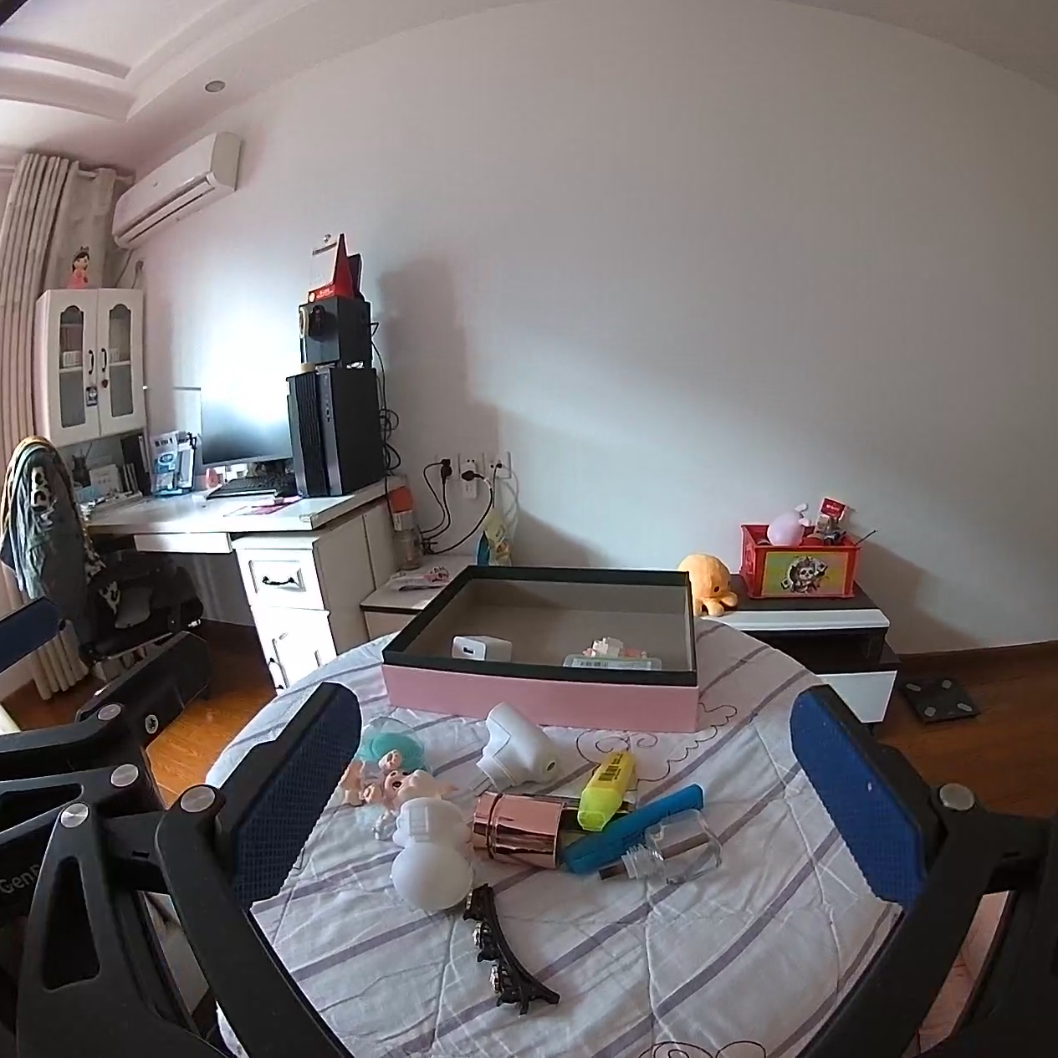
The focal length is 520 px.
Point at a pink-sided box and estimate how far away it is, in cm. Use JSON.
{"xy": [550, 614], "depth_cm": 62.3}
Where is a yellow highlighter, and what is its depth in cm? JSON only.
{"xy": [611, 780], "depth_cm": 31.5}
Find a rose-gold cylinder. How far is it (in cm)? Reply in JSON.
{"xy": [508, 825], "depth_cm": 26.9}
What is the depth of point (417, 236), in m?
1.428
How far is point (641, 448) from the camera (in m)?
1.523
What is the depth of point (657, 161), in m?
1.270
